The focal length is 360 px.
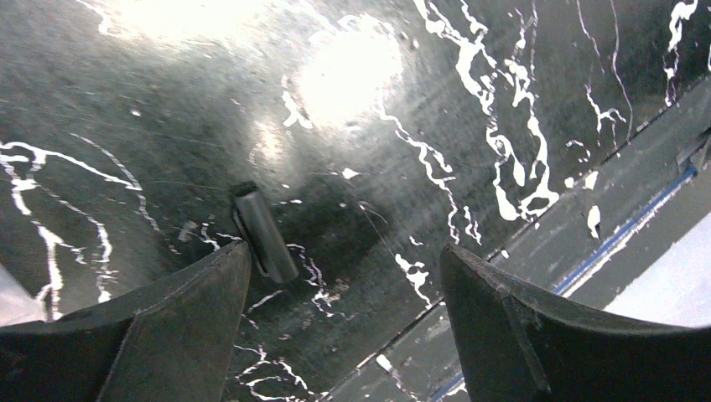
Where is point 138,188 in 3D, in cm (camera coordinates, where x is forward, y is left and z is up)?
(12.8, 7.5, 0.6)

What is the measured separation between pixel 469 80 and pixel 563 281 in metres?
0.164

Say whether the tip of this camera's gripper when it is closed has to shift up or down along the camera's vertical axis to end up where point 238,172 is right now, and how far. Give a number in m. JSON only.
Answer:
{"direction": "up", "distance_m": 0.030}

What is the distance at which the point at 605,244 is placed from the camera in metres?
0.250

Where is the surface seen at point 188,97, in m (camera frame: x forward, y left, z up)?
(0.124, 0.055, 0.037)

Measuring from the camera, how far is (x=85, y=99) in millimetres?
113

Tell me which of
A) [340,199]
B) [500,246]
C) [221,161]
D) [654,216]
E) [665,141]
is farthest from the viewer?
[654,216]

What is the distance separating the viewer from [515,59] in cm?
17.0

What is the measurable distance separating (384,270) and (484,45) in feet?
0.376

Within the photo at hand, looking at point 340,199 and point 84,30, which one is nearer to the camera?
point 84,30

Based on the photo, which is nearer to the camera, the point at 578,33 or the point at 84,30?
the point at 84,30

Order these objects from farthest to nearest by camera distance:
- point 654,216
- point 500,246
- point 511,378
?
point 654,216 > point 500,246 > point 511,378

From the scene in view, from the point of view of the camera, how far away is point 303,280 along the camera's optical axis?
0.167 meters

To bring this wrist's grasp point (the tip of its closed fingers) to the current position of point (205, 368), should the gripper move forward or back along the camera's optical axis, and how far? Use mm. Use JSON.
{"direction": "back", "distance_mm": 47}

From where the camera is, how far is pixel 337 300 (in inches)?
6.99

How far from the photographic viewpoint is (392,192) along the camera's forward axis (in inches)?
6.63

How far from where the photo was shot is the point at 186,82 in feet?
0.402

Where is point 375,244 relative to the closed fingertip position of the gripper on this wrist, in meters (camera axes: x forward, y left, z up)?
(0.025, -0.015, -0.001)

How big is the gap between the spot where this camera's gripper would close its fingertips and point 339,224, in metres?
0.017

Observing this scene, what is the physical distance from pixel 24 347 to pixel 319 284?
0.129 meters

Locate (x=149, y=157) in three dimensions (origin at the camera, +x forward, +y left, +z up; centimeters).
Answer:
(12.6, 7.0, 1.6)

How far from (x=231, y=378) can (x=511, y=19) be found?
20.9 cm

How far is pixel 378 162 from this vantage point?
0.161 m

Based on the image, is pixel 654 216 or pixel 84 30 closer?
pixel 84 30

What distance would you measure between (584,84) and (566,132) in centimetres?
2.6

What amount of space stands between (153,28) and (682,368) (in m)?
0.146

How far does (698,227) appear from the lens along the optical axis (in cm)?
29.0
